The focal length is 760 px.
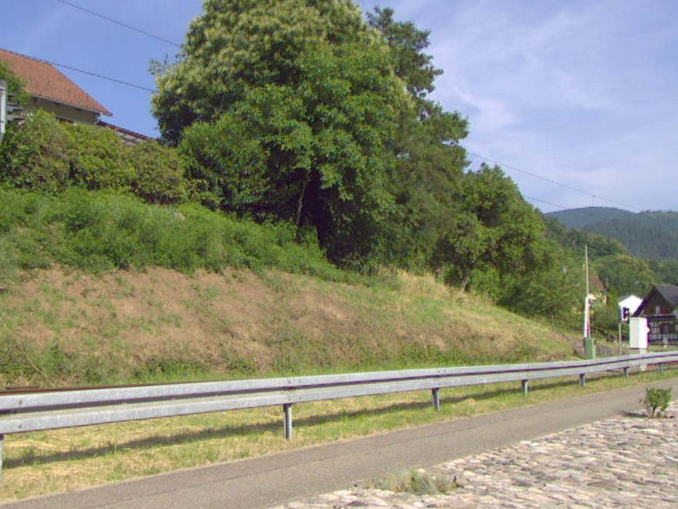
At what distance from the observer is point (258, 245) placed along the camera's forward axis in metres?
30.3

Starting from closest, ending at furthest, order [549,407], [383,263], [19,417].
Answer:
[19,417] < [549,407] < [383,263]

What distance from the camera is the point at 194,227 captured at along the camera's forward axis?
98.9ft

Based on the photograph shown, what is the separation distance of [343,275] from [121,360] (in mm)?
15898

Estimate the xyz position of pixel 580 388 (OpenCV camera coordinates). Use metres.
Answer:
(5.30, 2.92, 18.19)

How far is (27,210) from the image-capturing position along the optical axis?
2487cm

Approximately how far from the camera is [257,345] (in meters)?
25.1

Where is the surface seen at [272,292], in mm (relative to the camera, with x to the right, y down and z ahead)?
(-2506, 1356, 28567)

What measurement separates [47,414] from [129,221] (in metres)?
21.6

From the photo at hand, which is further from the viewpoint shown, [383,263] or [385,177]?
[383,263]

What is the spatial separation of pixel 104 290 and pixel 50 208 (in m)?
4.79

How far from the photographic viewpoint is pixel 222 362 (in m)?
23.2

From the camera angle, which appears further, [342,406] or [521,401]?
[521,401]

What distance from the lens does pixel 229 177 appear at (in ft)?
113

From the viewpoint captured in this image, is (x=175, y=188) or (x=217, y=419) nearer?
(x=217, y=419)

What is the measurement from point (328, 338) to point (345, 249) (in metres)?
17.1

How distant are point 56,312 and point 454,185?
2647 cm

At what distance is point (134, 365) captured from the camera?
66.7 feet

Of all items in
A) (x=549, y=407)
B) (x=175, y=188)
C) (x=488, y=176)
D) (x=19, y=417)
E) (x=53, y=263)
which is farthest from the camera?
(x=488, y=176)

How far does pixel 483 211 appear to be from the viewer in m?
50.7

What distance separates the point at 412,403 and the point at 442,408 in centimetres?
66

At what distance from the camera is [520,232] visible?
168 feet

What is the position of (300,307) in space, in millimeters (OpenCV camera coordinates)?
(-1463, 1878, 28574)
